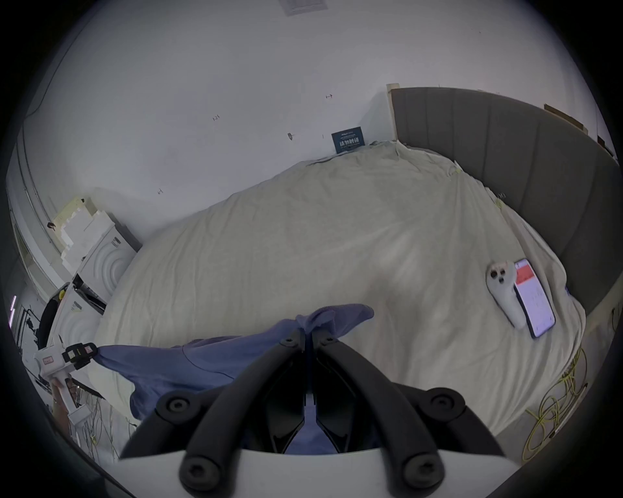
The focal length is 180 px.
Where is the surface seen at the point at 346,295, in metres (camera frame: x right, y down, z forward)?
(0.064, 0.086, 0.334)

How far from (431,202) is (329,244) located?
0.292 m

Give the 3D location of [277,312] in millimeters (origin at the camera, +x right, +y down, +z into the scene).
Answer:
(-69, 127, 356)

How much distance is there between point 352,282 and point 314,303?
0.273 ft

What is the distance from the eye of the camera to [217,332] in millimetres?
359

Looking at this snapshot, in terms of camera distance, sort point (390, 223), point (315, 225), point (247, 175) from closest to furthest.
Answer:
point (390, 223), point (315, 225), point (247, 175)

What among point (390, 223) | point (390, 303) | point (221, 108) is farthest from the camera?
point (221, 108)

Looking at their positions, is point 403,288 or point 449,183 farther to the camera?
point 449,183

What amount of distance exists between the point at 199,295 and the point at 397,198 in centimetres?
62.4

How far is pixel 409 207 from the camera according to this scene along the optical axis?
0.423 meters

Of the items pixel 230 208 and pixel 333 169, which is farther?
pixel 230 208

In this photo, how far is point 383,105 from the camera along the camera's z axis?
77.8 cm

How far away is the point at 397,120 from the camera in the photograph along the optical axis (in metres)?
0.717

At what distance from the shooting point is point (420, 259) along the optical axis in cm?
32.5

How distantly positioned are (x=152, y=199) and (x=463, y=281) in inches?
65.53

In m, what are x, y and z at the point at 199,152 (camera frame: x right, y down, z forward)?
(-0.661, -0.571, 0.857)

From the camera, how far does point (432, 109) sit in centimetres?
43.9

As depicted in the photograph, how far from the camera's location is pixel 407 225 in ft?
1.270

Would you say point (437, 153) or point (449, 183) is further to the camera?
point (437, 153)

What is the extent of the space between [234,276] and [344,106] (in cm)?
98.1

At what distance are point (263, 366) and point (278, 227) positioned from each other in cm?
51.5

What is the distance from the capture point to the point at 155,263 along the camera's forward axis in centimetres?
72.8

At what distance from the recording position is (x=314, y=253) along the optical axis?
1.420ft
